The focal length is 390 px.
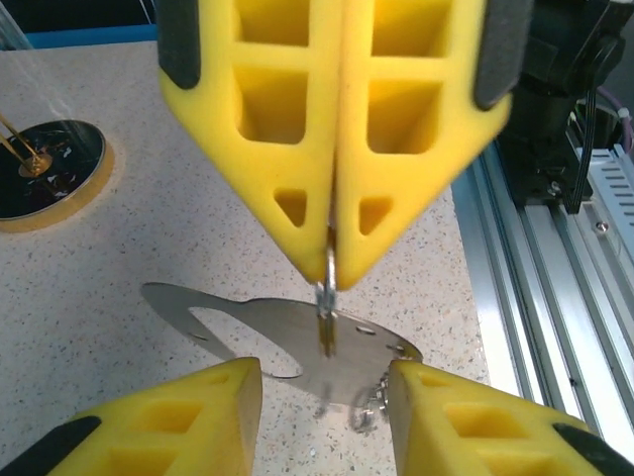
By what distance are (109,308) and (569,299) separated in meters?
0.389

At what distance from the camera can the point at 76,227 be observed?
403 mm

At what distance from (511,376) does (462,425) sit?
25.3 centimetres

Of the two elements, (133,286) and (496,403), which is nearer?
(496,403)

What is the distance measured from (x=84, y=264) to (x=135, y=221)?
62 mm

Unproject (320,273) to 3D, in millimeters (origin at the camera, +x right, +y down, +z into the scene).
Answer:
(1, 6, 62)

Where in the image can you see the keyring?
(327, 318)

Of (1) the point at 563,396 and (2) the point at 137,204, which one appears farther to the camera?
(2) the point at 137,204

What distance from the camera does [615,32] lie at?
0.296m

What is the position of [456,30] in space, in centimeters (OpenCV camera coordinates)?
(1.9, -2.8, 5.3)

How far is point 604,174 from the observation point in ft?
1.241

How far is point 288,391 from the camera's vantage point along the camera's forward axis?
0.959ft

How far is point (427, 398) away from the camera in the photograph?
0.234 feet

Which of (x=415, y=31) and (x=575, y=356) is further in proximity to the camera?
(x=575, y=356)

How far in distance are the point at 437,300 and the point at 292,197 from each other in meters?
0.287

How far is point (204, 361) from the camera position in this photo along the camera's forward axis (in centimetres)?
31.2

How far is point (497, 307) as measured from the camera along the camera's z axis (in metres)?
0.320

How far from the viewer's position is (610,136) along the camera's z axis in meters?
0.406
